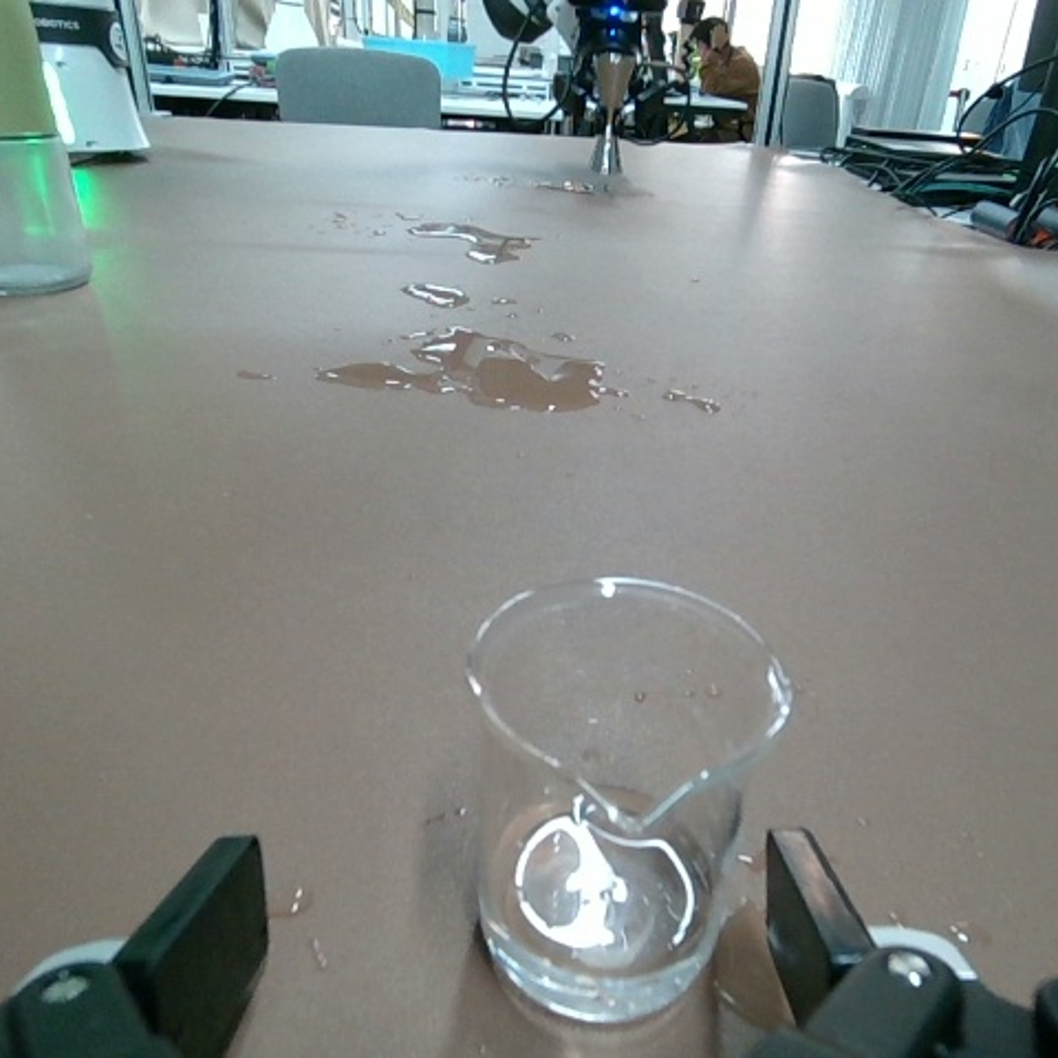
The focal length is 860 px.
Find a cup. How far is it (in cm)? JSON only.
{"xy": [631, 699], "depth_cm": 22.3}
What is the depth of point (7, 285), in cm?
49.3
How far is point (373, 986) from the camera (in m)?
0.152
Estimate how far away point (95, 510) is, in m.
0.289
